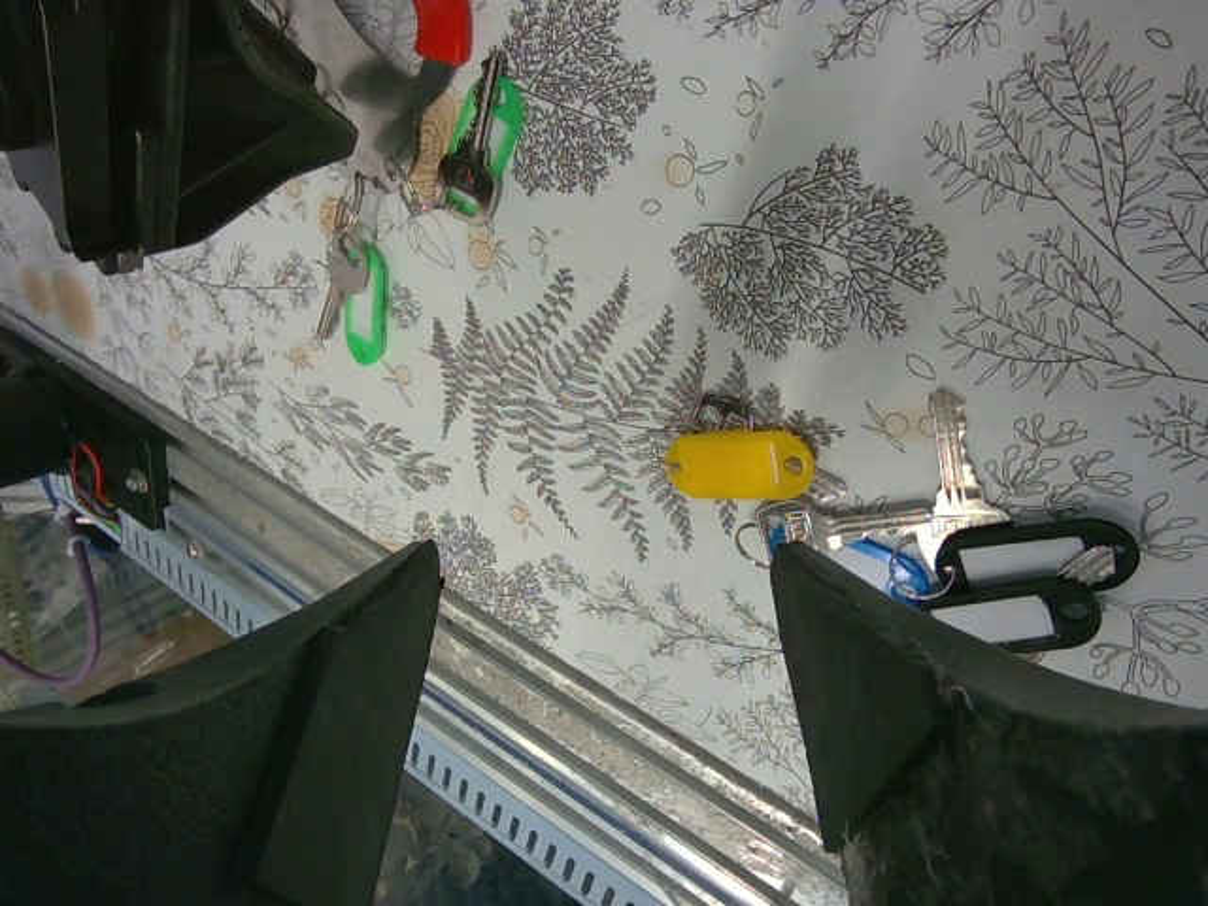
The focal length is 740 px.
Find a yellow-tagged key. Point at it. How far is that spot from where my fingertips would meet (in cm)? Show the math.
Where the fingertips would meet: pixel (607, 554), depth ~ 14.9 cm
Yellow-tagged key: pixel (720, 463), depth ~ 23.2 cm
Forward = object depth - fingertip depth = 23.2 - 14.9 = 8.3 cm
Right of the fingertips ~ 3.5 cm
Down from the fingertips ~ -1.8 cm
Total distance = sqrt(forward**2 + right**2 + down**2) = sqrt(8.3**2 + 3.5**2 + (-1.8)**2) = 9.2 cm
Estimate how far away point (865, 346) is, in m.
0.204
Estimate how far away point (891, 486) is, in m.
0.213
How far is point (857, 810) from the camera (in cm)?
10.1
